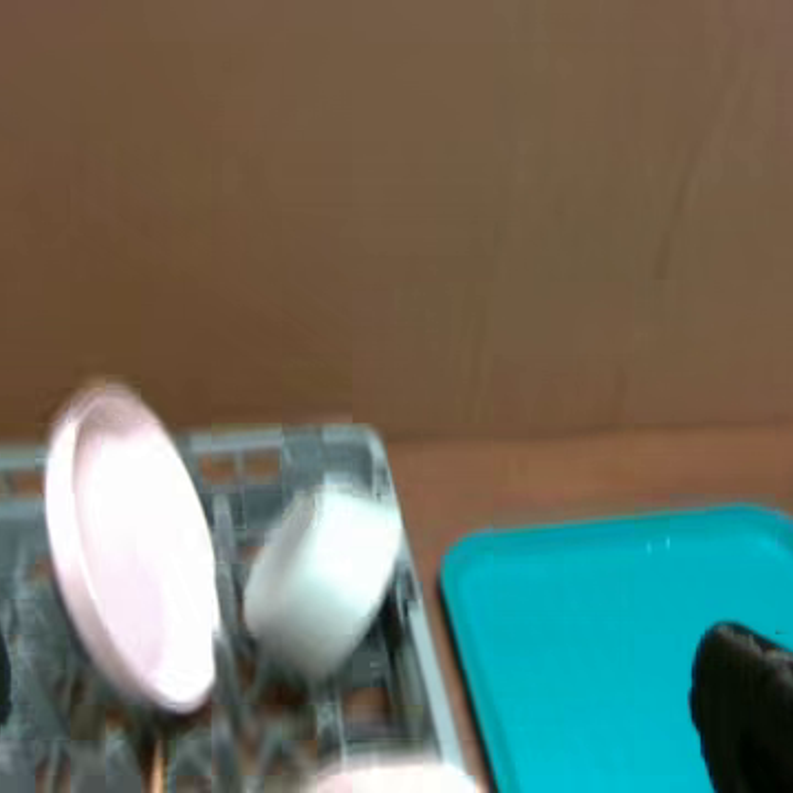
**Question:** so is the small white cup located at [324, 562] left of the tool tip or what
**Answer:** yep

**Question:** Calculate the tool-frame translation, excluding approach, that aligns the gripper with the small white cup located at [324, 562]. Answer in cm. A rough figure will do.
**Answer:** 2 cm to the left; 18 cm down

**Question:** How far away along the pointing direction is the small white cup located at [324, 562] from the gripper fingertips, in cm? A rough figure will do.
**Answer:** 24 cm

